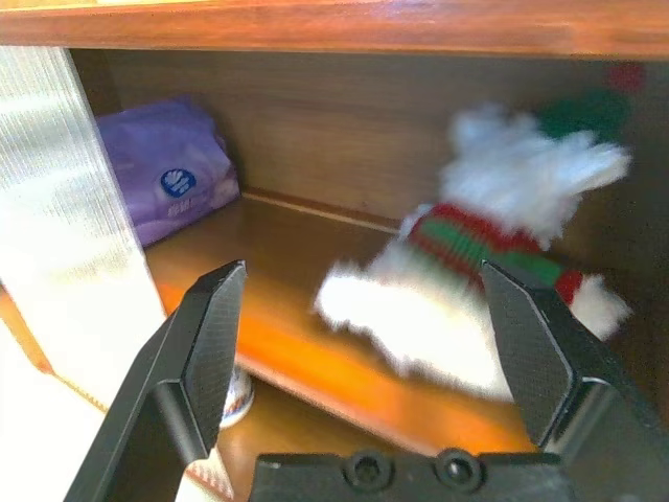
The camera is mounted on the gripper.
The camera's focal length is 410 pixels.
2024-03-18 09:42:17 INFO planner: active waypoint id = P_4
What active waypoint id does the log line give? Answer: The active waypoint id is P_4.
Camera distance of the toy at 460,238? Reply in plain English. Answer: Roughly 19.4 centimeters.
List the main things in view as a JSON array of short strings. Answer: ["white fluffy stuffed animal", "purple package", "wooden shelf", "black gripper fingers", "ribbed translucent panel"]
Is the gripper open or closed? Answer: The gripper is open.
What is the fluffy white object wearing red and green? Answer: It is a stuffed animal toy.
